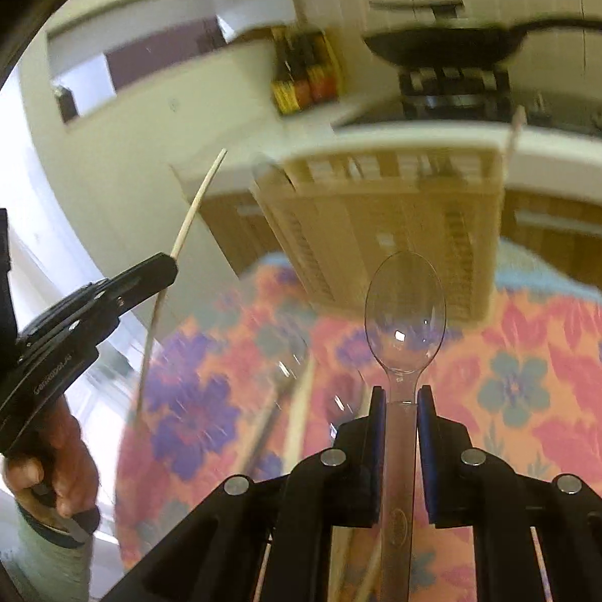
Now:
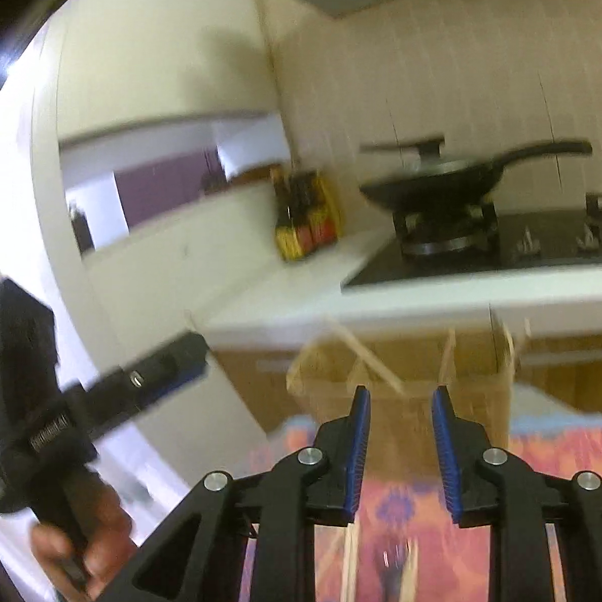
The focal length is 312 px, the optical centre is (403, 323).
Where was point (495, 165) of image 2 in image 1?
[515, 28]
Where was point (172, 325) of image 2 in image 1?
[153, 176]
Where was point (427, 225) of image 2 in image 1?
[433, 82]
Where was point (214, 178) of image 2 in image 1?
[211, 40]
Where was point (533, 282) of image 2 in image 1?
[540, 137]
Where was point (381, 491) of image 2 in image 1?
[343, 331]
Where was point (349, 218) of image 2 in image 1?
[352, 76]
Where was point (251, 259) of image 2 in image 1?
[244, 112]
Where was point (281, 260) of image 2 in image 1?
[276, 113]
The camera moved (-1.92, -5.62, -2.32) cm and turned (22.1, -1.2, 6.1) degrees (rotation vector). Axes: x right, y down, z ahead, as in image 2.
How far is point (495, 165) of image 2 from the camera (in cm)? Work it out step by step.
Same point in image 1: (515, 28)
Lens distortion: too large to triangulate
Estimated depth ≈ 45.4 cm
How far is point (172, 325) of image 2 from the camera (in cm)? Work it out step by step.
Same point in image 1: (153, 176)
Lens distortion: too large to triangulate
Estimated depth ≈ 51.9 cm
